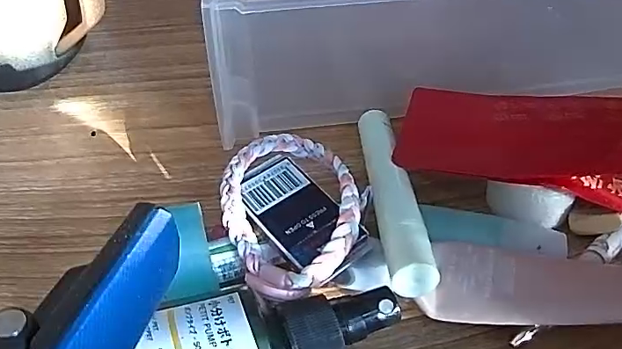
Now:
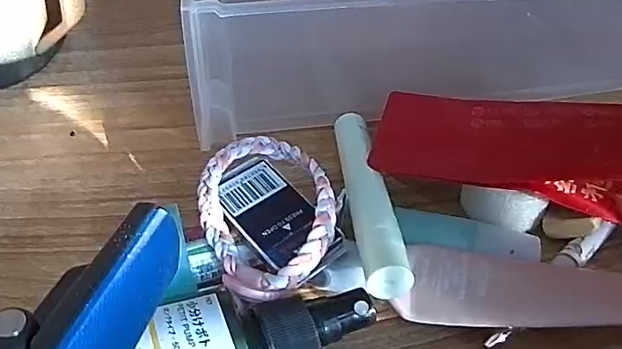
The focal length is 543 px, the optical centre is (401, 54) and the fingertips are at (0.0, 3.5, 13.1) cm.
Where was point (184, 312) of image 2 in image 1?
[206, 311]
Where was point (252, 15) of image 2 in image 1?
[273, 12]
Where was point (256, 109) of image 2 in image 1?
[279, 106]
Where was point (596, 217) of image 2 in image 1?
out of view
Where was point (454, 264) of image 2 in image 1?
[480, 260]
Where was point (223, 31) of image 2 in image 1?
[244, 28]
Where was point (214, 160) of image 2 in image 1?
[236, 158]
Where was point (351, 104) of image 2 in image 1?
[374, 100]
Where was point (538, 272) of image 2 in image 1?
[565, 269]
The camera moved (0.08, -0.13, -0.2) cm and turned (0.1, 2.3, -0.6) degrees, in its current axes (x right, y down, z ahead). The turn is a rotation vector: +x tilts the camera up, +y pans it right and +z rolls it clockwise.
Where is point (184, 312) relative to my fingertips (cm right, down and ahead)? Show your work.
In image 1: (206, 311)
Lens distortion: too large to triangulate
Depth ≈ 13.3 cm
Right of the camera ≈ -6.1 cm
Down from the camera ≈ 7.3 cm
From the fingertips = (right, down, depth) − fingertips = (-6.1, 7.3, 13.3) − (0.0, 3.5, 13.1) = (-6.1, 3.8, 0.2) cm
If I closed now, would that point be between the fingertips? no
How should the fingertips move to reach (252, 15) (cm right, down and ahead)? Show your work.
In image 1: (273, 12)
Lens distortion: small
Without the rotation = (273, 12) rotated by (-0.1, -2.3, 0.6) degrees = (250, 11)
Disparity in y = 11 − 15 = -4 px, too small to triangulate
Depth ≈ 20.4 cm
Right of the camera ≈ -5.8 cm
Down from the camera ≈ -1.5 cm
From the fingertips = (right, down, depth) − fingertips = (-5.8, -1.5, 20.4) − (0.0, 3.5, 13.1) = (-5.8, -5.0, 7.3) cm
If I closed now, would that point be between the fingertips? no
